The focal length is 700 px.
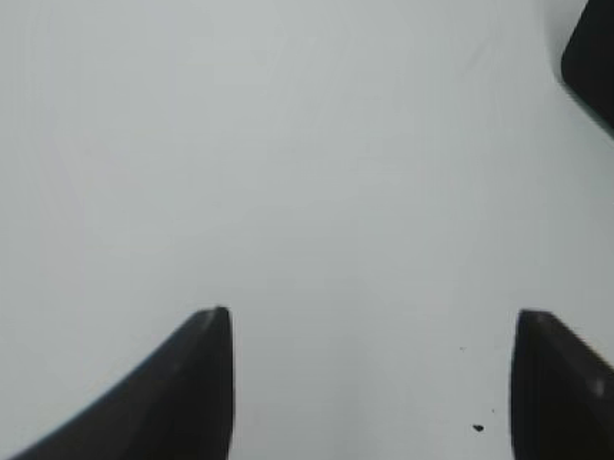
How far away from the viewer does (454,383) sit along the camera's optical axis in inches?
14.95

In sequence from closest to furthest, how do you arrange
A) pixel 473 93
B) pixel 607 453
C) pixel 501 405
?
pixel 607 453 → pixel 501 405 → pixel 473 93

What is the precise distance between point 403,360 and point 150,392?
311 mm

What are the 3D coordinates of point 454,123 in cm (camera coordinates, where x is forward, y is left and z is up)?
(50.3, -10.8, 7.8)

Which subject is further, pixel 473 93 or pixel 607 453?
pixel 473 93

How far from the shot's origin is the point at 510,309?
1.330ft

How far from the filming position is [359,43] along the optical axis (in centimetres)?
56.7

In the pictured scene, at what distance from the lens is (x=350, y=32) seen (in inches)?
22.72

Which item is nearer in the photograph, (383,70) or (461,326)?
(461,326)

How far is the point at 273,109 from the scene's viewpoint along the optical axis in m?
0.522

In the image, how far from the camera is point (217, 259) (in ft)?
1.444

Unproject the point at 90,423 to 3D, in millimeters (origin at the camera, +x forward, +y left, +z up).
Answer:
(86, 25, -22)

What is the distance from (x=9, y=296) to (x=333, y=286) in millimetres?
190

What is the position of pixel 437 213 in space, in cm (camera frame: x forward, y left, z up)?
(45.2, -8.5, 1.1)

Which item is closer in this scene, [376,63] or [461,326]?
[461,326]

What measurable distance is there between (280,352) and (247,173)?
13.9 centimetres

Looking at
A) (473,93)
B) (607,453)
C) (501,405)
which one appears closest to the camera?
(607,453)

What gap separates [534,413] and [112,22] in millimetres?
569

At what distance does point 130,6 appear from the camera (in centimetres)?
61.3

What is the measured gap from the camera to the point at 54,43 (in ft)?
1.915

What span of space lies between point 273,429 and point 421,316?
10.4cm

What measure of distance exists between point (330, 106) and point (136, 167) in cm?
14.6

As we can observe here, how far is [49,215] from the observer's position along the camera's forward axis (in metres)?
0.470
